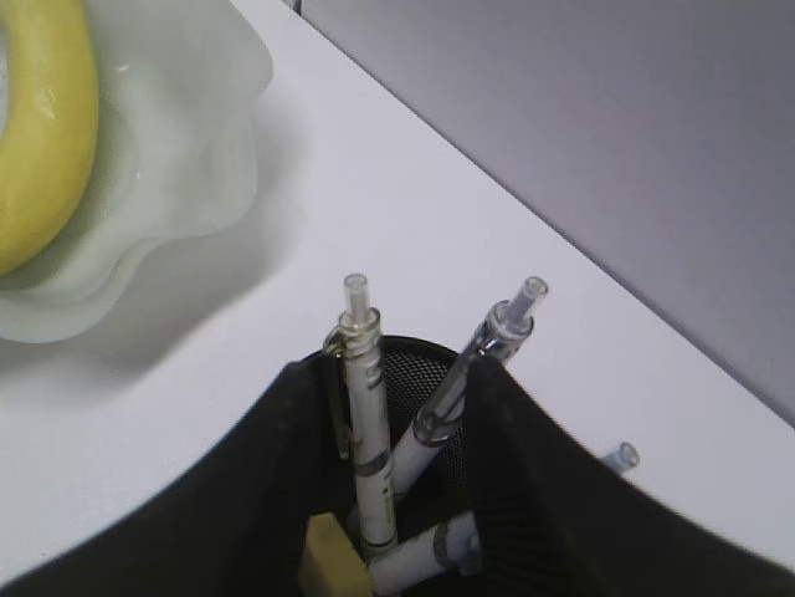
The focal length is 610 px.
Give me the side offset to the small yellowish eraser, measured from the fingertips.
=> Left 0.7 in
Check the wrist cam and decide if the hand goes up or down to aim at the small yellowish eraser.
=> Down
Teleop check — nudging the hand 2 in forward, would it still be short of the small yellowish eraser?
=> Nope
